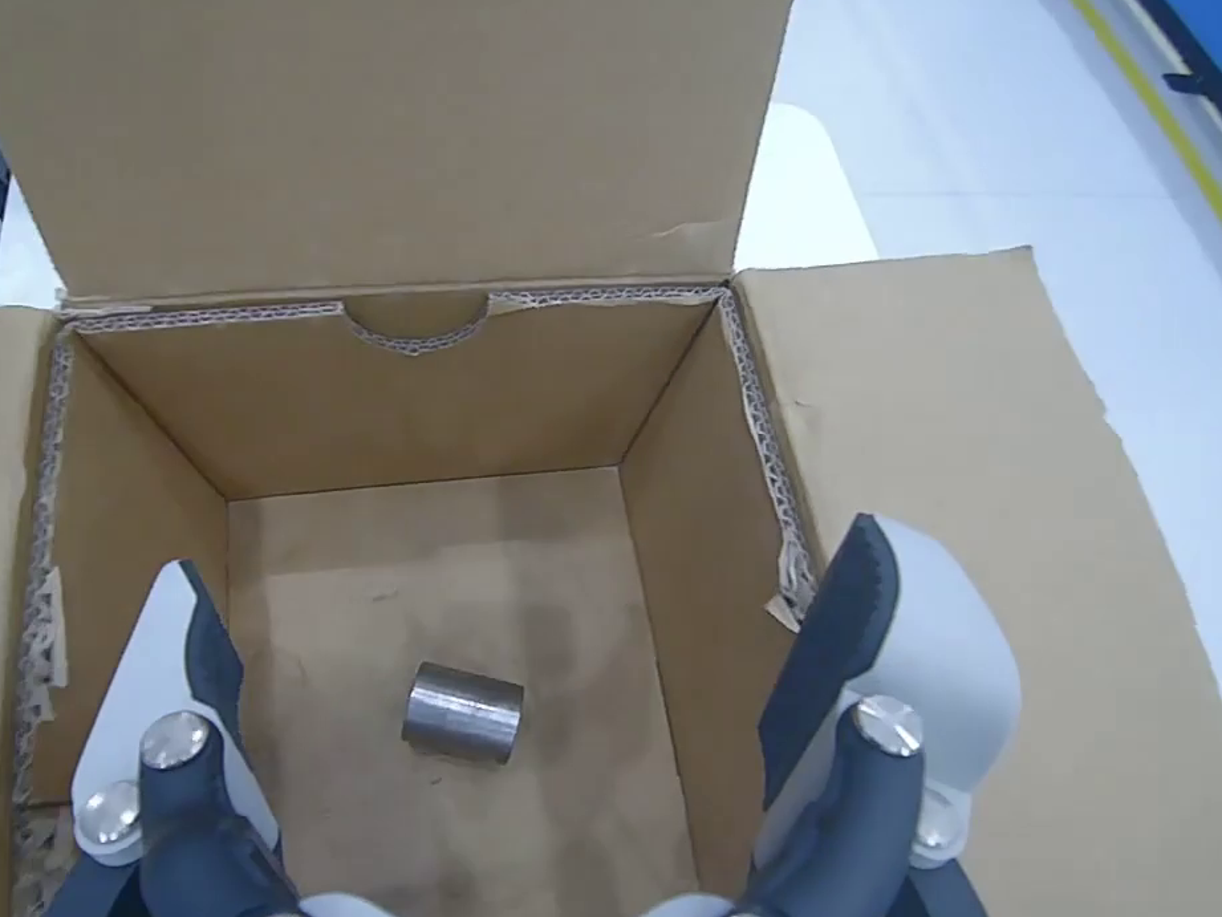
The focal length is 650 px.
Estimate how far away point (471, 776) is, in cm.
30.7
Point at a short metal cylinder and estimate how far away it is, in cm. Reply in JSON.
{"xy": [465, 718], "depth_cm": 28.7}
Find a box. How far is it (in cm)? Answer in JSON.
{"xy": [407, 394], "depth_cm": 26.7}
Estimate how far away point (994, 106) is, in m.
1.52
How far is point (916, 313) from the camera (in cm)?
22.8
